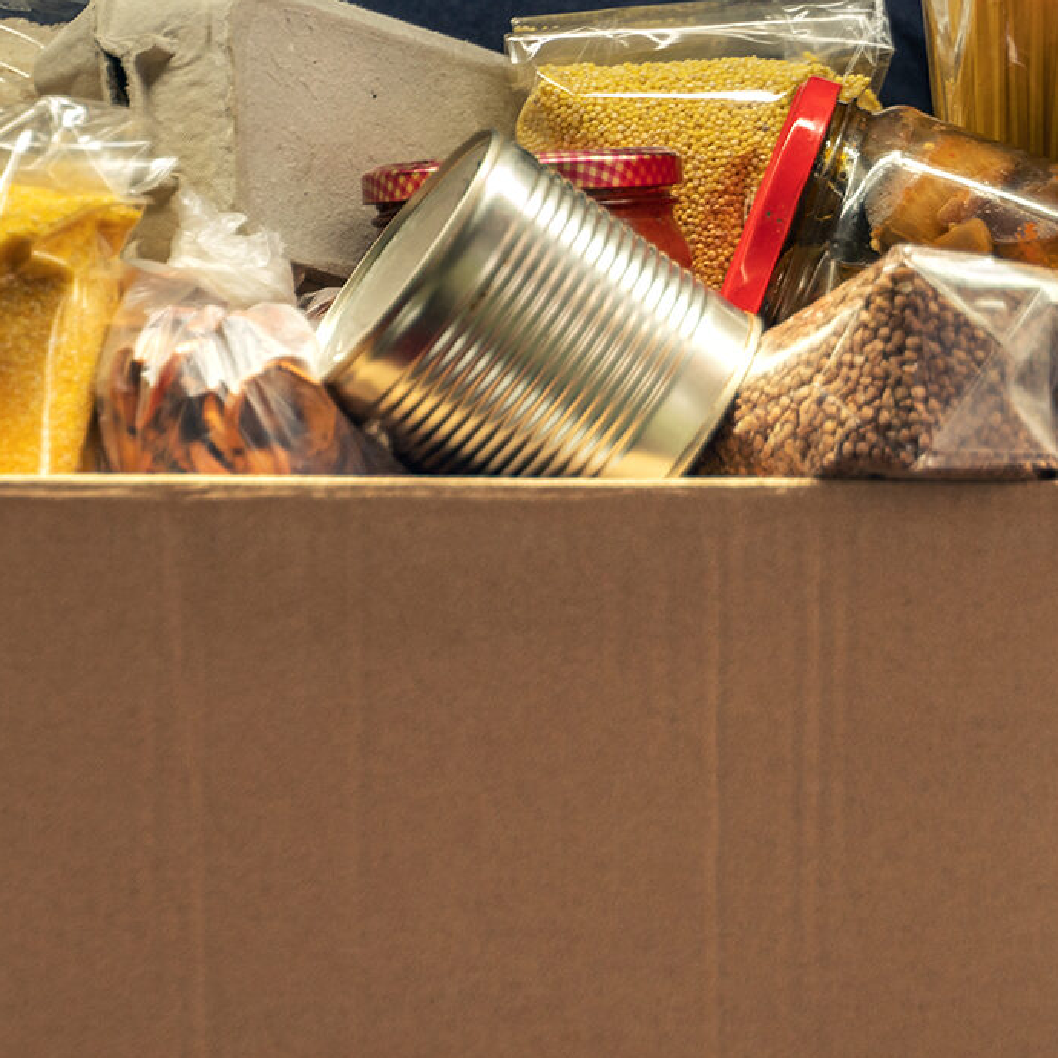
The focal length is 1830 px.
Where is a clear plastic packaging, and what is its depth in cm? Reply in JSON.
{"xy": [986, 379], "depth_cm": 35.4}
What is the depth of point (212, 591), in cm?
35.3
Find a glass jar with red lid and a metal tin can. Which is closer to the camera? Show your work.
Glass jar with red lid: pixel (940, 203), depth ≈ 45.8 cm
Metal tin can: pixel (528, 331), depth ≈ 37.9 cm
Compare the depths: 37.9 < 45.8
Closer to the camera: metal tin can
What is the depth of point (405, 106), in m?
0.552
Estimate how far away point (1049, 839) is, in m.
0.365
